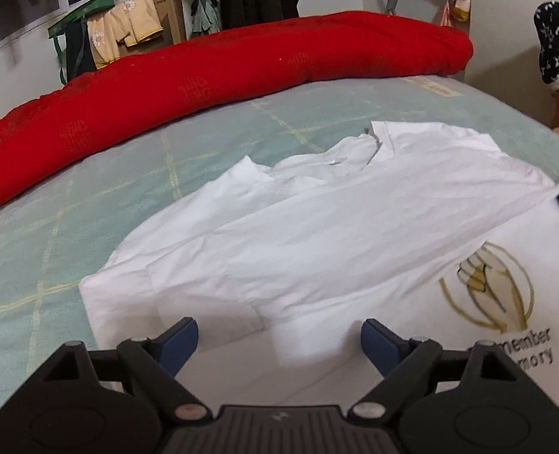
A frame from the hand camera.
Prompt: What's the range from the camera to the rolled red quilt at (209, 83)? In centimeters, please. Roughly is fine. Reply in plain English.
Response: Looking through the camera, the rolled red quilt at (209, 83) is about 44 centimeters away.

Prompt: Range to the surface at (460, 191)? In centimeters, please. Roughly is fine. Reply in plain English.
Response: Along the camera's viewing axis, the surface at (460, 191) is 24 centimeters out.

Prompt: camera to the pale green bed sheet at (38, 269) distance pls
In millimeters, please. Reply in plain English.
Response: The pale green bed sheet at (38, 269) lies at roughly 231 millimeters from the camera.

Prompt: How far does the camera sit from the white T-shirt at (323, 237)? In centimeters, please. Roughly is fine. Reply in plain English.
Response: The z-distance from the camera to the white T-shirt at (323, 237) is 21 centimeters.

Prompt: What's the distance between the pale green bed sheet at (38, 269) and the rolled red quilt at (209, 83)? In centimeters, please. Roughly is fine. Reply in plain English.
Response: The straight-line distance between the pale green bed sheet at (38, 269) and the rolled red quilt at (209, 83) is 36 centimeters.

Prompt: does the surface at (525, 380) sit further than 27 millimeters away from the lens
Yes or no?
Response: Yes

